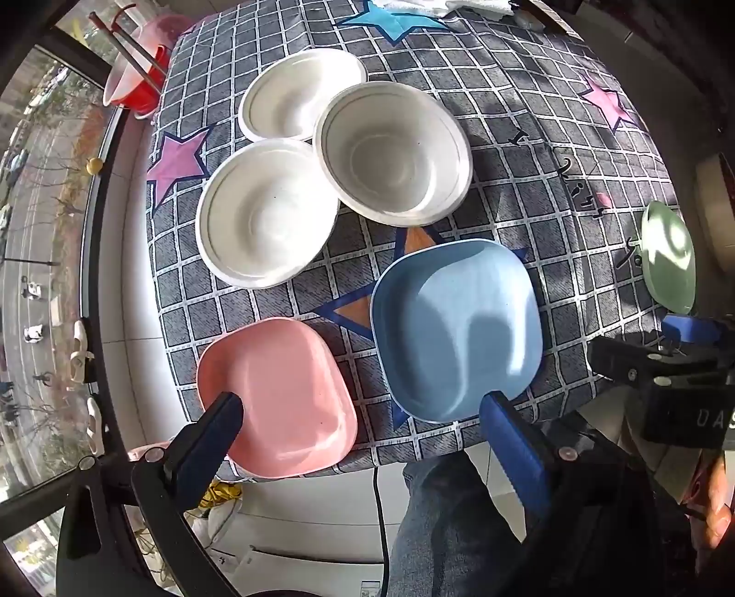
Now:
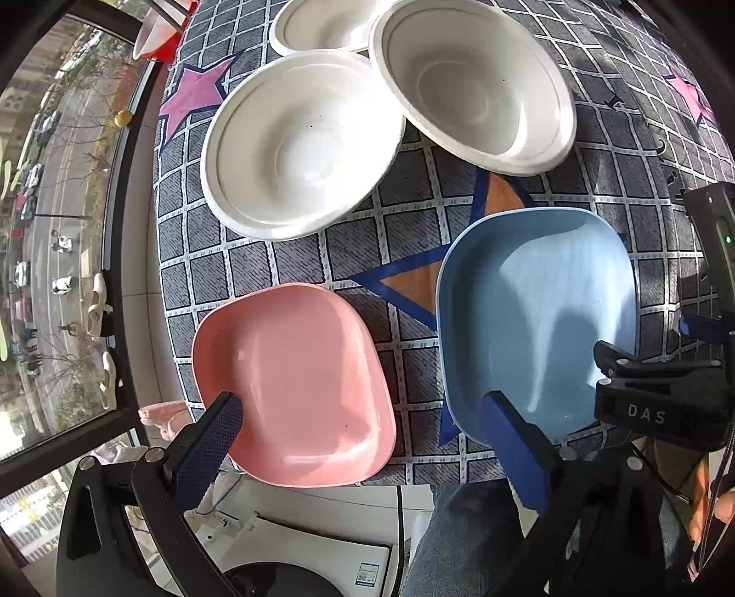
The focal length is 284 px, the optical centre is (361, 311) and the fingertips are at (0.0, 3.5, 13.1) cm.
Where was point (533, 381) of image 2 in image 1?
[459, 372]
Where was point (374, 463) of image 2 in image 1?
[345, 447]
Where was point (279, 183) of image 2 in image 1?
[254, 243]
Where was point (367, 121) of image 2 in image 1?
[315, 196]
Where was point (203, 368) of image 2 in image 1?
[205, 390]
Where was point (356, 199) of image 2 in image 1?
[310, 257]
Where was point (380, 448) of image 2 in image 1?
[348, 435]
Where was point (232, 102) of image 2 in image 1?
[215, 180]
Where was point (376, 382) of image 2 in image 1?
[338, 385]
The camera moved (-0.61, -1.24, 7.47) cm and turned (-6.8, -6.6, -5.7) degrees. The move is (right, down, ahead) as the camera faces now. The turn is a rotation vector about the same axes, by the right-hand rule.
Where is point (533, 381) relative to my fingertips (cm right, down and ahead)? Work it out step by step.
In image 1: (459, 372)
Lens distortion: too large to triangulate
Depth by eye ≈ 17.3 cm
Right of the camera ≈ 12.4 cm
Down from the camera ≈ 5.0 cm
Offset = (right, down, depth) − fingertips = (12.4, 5.0, 17.3) − (0.0, 3.5, 13.1) = (12.4, 1.5, 4.2) cm
If I closed now, would that point be between the fingertips? no
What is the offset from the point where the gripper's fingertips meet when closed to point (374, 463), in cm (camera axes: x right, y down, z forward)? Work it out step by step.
In image 1: (345, 447)
Lens distortion: significant, but it mostly cancels in the depth
With the camera's turn undone = (345, 447) rotated by (6.8, 6.6, 5.7) degrees = (367, 407)
Shift in y = 407 − 463 = -56 px
Pixels from centre = 407 − 311 = 96 px
Depth = (focal length × move down − pixels from centre × move ahead) / shift = (284 × (-1.24) − 96 × 7.47) / (-56) = (-352.16 − 717.12) / (-56) = -1069.28 / (-56) = 19.1 cm
Right of the camera ≈ 1.0 cm
Down from the camera ≈ 11.3 cm
Offset = (right, down, depth) − fingertips = (1.0, 11.3, 19.1) − (0.0, 3.5, 13.1) = (1.0, 7.8, 6.0) cm
If I closed now, would that point be between the fingertips? no
